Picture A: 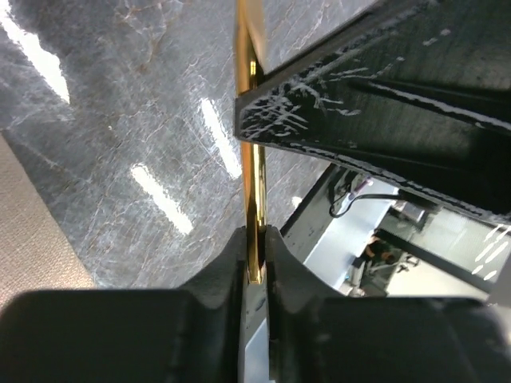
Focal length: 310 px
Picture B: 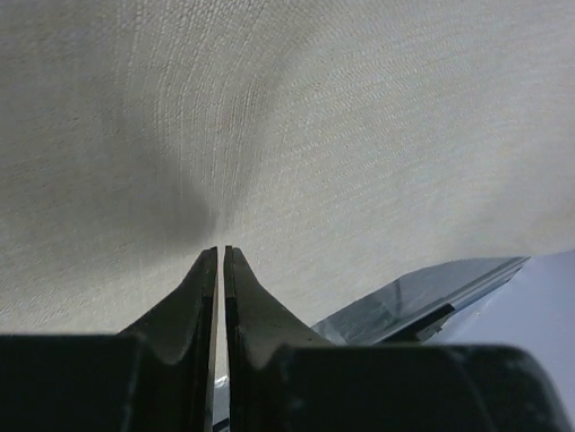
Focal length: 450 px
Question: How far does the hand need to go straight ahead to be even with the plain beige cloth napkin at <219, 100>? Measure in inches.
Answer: 0.7

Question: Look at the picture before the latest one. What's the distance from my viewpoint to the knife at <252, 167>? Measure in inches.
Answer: 4.4

